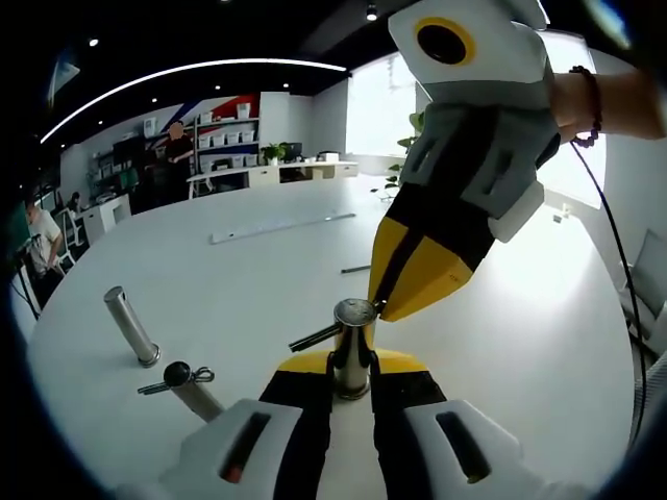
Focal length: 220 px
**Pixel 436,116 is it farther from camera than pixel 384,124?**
No

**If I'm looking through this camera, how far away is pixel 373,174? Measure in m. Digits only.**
3.74

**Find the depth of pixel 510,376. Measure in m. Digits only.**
0.11

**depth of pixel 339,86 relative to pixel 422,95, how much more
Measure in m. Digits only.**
1.61

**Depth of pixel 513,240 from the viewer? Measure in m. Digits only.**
0.38

